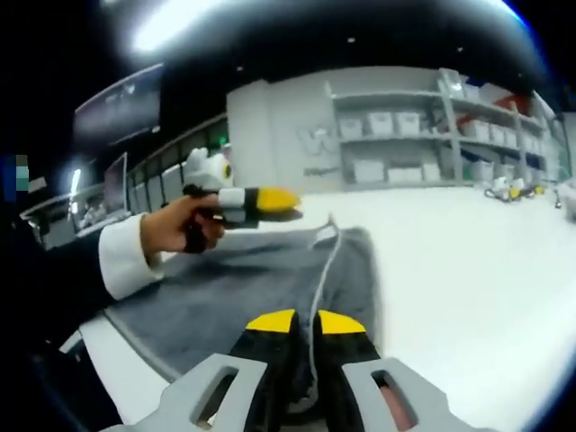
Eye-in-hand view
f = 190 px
Please determine how far apart the spot at pixel (458, 211) and the spot at pixel (255, 92) are. (in centimeters)
about 306.9 cm
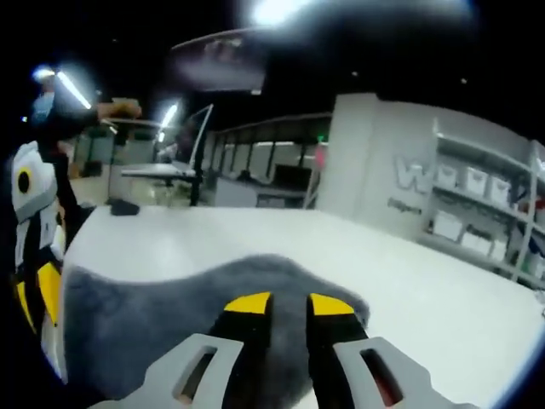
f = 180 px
Please determine how far apart the spot at pixel (240, 212) and the spot at pixel (262, 268) are. (in centimeters)
about 45.6 cm
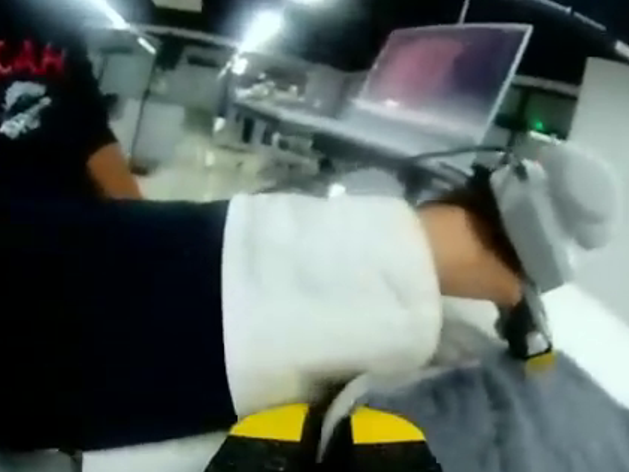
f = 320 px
Please determine how far apart the spot at pixel (531, 318) and the spot at pixel (405, 259) are. (in centimeters)
about 10.8 cm
